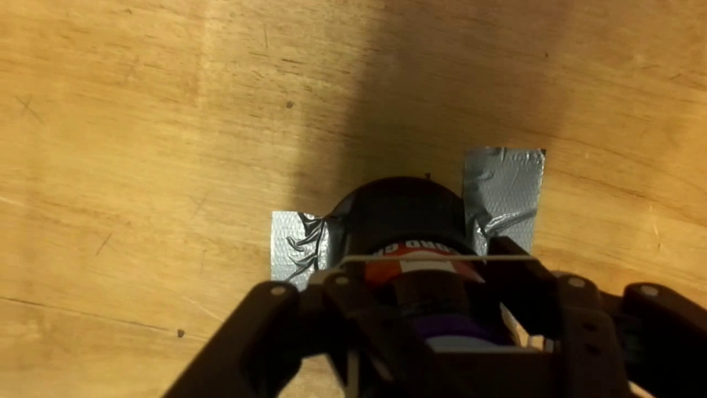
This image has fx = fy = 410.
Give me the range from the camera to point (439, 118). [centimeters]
23.9
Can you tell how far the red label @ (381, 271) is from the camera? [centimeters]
15.5
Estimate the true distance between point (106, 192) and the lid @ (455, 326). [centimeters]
22.8
